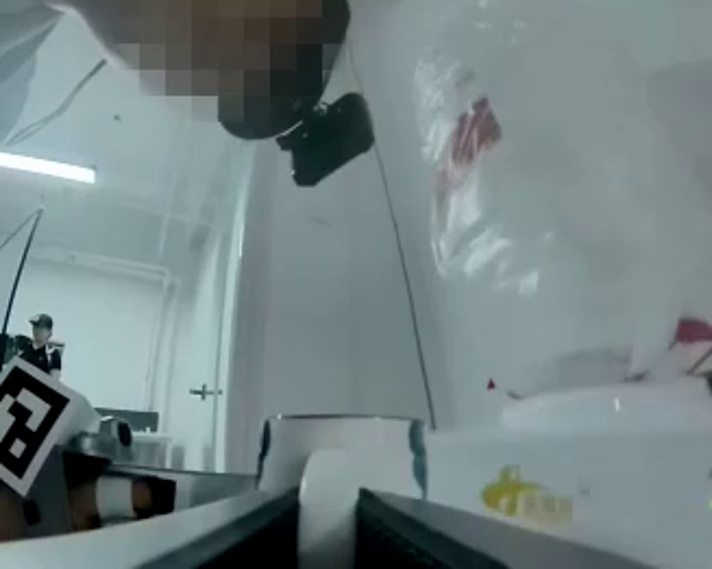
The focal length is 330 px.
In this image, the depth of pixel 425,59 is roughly 39.9 centimetres.
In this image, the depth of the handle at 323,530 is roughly 8.5 centimetres.
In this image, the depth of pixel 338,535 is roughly 8.6 centimetres.
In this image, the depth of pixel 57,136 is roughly 235.8 centimetres.
